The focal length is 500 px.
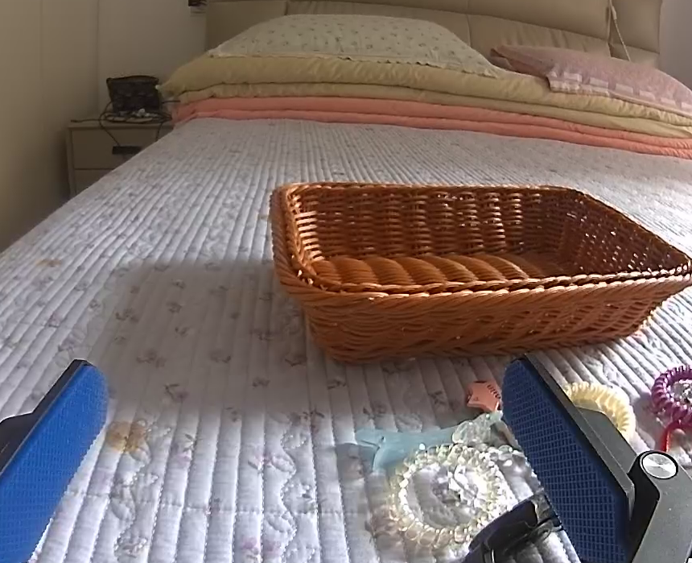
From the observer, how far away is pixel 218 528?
0.573 ft

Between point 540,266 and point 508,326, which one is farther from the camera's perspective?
point 540,266

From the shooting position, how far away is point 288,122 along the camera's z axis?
105.8 centimetres

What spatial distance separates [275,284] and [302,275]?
0.122 metres

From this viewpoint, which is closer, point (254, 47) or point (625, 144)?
point (254, 47)

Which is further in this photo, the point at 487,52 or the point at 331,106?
the point at 487,52

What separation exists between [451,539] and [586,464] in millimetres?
129

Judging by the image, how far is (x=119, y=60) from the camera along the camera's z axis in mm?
1709

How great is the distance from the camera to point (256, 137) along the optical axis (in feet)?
2.897

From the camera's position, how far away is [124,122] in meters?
1.502

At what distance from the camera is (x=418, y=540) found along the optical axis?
178 millimetres

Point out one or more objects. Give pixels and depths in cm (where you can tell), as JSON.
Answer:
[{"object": "empty wicker basket", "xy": [475, 317], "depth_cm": 25.9}, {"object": "yellow spiral band", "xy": [604, 402]}, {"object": "nightstand", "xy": [105, 152], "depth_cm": 152.8}, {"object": "clear bead bracelet", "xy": [447, 494]}]

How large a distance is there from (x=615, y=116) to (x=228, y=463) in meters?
1.397

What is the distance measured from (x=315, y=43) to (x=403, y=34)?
23.3cm

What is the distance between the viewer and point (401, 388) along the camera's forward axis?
269mm

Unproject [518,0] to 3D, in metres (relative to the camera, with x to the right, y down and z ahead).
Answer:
(0.669, -1.018, 1.551)

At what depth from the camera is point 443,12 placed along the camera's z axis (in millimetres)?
1559

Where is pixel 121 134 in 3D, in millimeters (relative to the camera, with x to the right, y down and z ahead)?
(-759, -487, 1506)
